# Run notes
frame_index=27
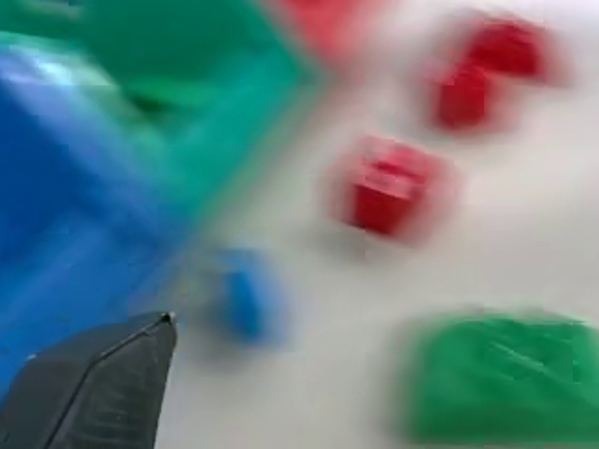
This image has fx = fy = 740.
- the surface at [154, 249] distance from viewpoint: 21.0 centimeters
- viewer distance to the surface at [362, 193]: 26.7 centimeters
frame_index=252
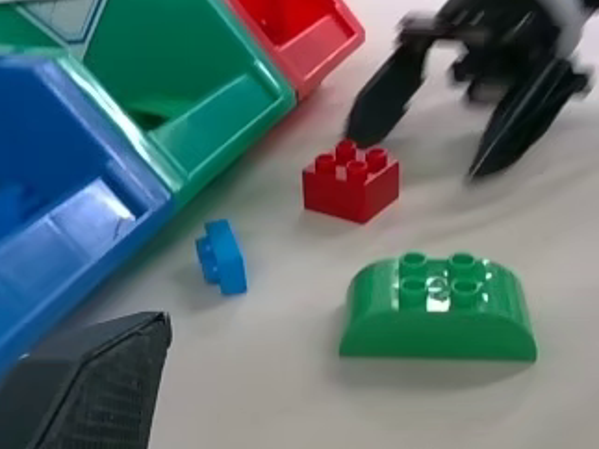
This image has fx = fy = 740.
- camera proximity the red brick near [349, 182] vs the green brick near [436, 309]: the green brick
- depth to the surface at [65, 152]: 27.3 centimeters
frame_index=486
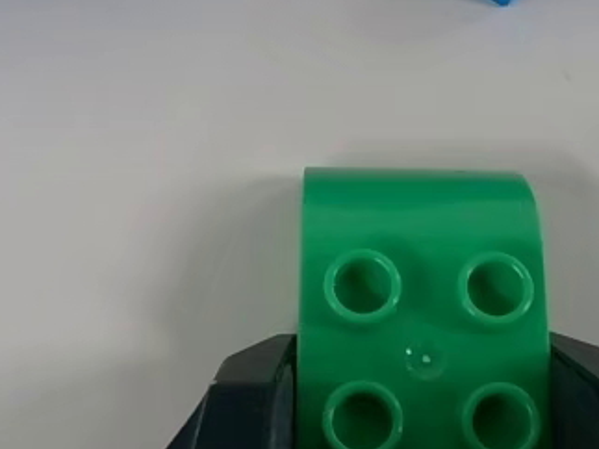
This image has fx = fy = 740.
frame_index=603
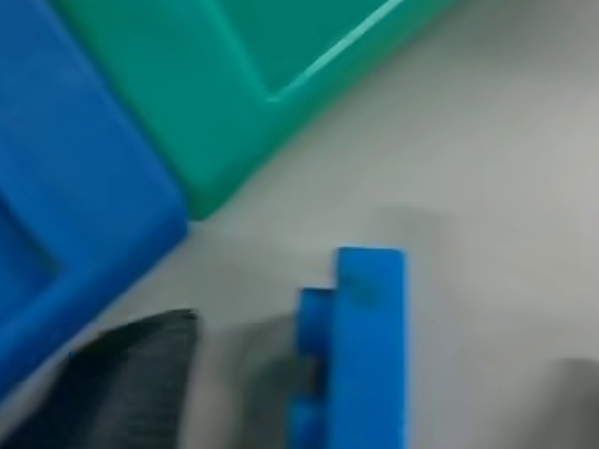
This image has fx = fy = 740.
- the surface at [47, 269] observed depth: 7.8 centimeters
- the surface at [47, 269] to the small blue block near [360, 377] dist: 3.9 centimeters
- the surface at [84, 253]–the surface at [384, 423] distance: 4.0 centimeters
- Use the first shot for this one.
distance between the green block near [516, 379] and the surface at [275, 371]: 7.1 centimeters
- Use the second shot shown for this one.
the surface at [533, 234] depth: 29.4 centimeters
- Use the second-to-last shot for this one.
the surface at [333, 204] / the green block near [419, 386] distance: 3.1 centimeters
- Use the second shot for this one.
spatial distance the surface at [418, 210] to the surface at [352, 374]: 11.3 centimeters
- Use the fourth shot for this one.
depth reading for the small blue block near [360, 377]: 9.1 centimeters
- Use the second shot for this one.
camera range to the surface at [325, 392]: 22.1 centimeters
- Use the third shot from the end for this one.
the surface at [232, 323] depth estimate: 25.8 centimeters
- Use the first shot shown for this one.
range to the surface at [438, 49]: 41.2 centimeters
